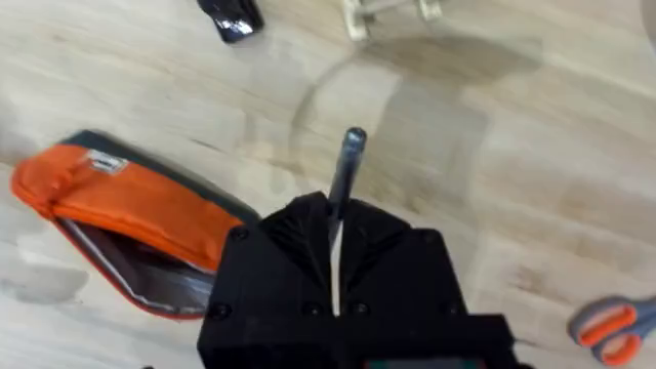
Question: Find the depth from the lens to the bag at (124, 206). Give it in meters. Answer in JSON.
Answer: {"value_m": 0.31}

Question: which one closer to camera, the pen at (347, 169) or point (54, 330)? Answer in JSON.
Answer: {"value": "pen at (347, 169)"}

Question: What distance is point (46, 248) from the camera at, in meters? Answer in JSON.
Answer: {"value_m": 0.42}

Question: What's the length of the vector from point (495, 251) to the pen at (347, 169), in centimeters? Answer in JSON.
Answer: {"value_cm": 28}

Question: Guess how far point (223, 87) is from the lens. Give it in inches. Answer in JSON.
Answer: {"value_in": 15}

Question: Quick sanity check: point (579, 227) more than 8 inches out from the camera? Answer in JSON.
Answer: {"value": true}

